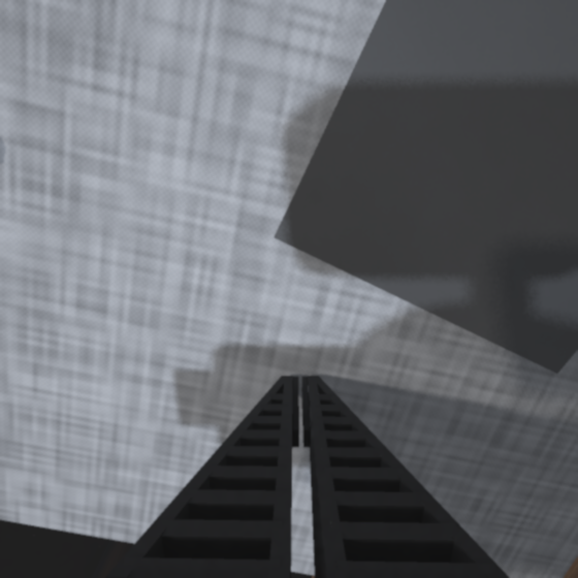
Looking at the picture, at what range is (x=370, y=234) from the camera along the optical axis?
0.090m

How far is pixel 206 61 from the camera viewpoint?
8.2 centimetres

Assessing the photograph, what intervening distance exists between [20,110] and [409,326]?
11.2cm

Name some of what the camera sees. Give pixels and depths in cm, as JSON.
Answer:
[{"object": "tile", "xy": [457, 170], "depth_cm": 8.5}]

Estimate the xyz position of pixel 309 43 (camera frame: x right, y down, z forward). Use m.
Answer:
(0.004, -0.055, 0.081)

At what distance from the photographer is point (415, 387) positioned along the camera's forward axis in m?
0.108

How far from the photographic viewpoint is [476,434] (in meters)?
0.113

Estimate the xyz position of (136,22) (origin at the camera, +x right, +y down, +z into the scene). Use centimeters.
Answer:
(-3.4, -5.9, 8.0)

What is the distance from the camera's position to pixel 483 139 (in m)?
0.083

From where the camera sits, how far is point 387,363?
0.106 meters

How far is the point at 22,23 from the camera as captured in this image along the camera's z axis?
0.080 meters

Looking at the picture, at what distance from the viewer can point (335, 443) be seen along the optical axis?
0.231 feet
